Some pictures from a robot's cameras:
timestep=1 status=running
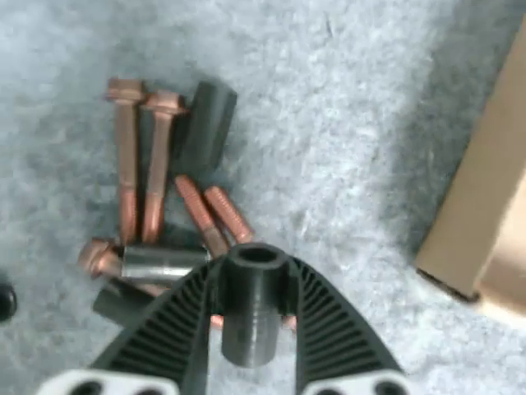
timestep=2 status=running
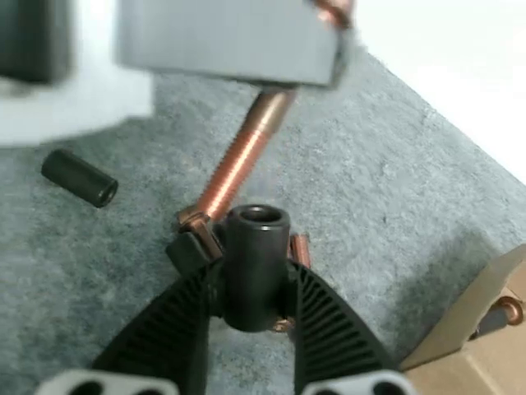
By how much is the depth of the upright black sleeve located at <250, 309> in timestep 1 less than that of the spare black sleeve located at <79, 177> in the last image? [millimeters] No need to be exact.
74 millimetres
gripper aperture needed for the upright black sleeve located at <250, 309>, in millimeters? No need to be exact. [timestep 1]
23 millimetres
